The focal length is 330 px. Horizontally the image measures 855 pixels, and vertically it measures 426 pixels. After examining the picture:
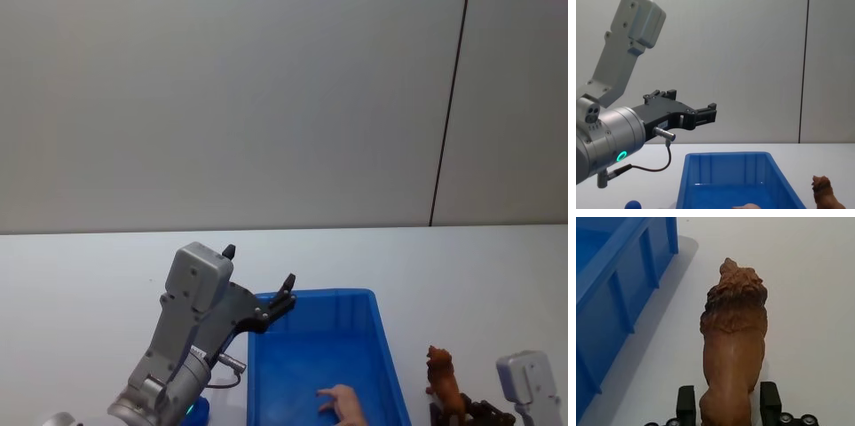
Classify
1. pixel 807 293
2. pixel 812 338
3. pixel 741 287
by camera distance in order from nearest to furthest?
pixel 741 287 < pixel 812 338 < pixel 807 293

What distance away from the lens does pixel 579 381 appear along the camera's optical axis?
17.1 cm

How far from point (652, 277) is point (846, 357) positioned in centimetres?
14.6

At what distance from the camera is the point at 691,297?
0.250 metres

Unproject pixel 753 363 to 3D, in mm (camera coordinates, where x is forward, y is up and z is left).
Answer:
(162, -20, -18)

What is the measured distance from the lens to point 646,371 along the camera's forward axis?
20.5 cm

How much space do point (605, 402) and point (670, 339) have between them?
58 millimetres

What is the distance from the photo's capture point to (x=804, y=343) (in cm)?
22.3

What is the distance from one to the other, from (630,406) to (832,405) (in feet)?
0.379

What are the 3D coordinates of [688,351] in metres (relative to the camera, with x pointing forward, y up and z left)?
(0.216, -0.020, 0.018)

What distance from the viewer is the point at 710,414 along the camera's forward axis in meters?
0.148

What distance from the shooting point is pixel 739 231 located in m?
0.314

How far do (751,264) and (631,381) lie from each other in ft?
0.468

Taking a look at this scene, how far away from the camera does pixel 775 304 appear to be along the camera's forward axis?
0.815ft

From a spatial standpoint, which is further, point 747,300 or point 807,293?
point 807,293

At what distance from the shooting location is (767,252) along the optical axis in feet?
0.961

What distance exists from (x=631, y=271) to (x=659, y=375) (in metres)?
0.066

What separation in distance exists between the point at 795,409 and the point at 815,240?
17.8 centimetres

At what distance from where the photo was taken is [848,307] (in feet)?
0.810

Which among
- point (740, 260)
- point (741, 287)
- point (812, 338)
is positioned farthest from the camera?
point (740, 260)

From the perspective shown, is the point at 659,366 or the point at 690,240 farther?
the point at 690,240

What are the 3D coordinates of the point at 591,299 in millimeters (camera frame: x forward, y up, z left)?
(155, 10, 58)

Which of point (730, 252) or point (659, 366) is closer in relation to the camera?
point (659, 366)
